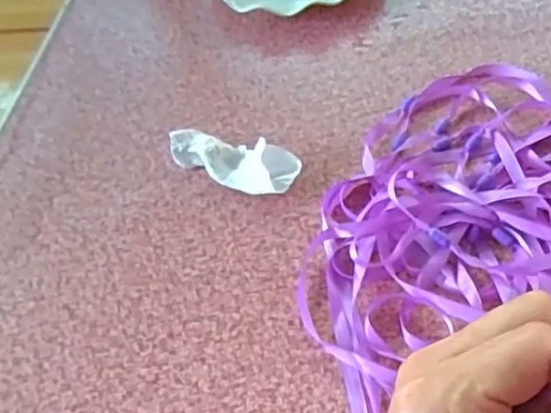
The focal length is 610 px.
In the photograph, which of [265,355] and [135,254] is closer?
[265,355]

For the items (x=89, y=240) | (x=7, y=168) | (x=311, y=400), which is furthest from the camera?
(x=7, y=168)

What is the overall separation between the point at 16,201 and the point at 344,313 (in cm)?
27.6

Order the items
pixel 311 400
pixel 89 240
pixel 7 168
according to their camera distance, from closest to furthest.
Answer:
pixel 311 400
pixel 89 240
pixel 7 168

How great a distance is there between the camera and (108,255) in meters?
0.48

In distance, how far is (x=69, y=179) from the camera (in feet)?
1.72

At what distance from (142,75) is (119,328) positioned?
9.62 inches

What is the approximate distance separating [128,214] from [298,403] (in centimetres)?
20.2

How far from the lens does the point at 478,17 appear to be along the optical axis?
1.792ft

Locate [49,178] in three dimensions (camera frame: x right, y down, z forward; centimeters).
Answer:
(-17.4, -2.3, 52.7)

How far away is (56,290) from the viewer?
468mm

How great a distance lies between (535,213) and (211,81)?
0.31 metres

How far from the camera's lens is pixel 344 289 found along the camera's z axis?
41.8cm

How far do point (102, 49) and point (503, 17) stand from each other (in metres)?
0.38

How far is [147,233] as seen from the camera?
1.577 feet

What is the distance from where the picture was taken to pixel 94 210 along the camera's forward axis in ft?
1.65

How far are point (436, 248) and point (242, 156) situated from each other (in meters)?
0.17

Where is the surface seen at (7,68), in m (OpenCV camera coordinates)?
(-0.266, -0.142, 0.685)

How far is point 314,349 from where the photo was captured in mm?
402

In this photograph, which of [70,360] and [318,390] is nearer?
[318,390]

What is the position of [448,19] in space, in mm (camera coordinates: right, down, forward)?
(162, -176, 553)

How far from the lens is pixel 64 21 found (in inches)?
25.30
